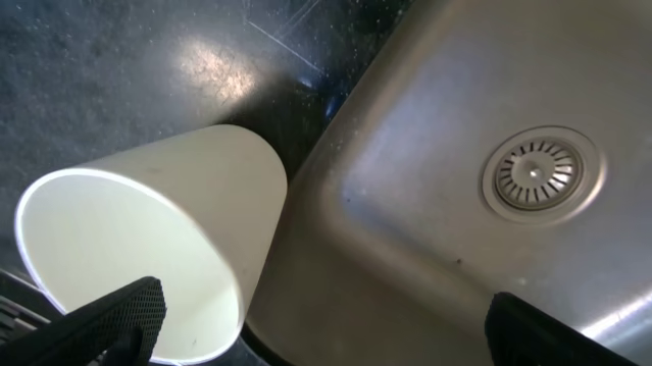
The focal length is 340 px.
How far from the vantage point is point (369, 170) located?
179 mm

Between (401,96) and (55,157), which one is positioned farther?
(55,157)

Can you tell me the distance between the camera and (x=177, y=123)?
0.597 feet

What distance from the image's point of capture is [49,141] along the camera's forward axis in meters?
0.201

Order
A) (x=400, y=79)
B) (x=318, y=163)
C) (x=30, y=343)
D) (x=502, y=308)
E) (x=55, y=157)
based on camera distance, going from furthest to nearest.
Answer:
(x=55, y=157) > (x=318, y=163) > (x=400, y=79) > (x=502, y=308) > (x=30, y=343)

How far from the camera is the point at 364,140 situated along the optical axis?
0.173 metres

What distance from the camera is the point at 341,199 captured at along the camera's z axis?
0.190m

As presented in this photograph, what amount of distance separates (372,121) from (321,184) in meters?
0.044

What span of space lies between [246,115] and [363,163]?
6.6 cm

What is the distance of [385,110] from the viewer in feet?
0.540

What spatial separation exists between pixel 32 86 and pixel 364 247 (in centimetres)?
21.1

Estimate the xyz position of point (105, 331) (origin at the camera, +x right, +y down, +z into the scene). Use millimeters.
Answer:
(-49, 33, 72)

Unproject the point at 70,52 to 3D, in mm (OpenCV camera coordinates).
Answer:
(-134, -69, 174)

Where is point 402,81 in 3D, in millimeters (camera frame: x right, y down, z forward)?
(36, -48, 157)

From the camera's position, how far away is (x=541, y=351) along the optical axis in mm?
76

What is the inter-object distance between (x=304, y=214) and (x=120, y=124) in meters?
0.116

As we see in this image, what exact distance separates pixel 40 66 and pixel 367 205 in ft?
0.640

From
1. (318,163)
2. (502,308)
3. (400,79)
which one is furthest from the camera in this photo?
(318,163)

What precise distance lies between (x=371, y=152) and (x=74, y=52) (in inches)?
6.46

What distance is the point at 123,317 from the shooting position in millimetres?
79

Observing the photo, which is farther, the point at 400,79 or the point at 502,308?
the point at 400,79

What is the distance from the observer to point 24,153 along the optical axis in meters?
0.209

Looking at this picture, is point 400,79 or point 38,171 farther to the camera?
point 38,171
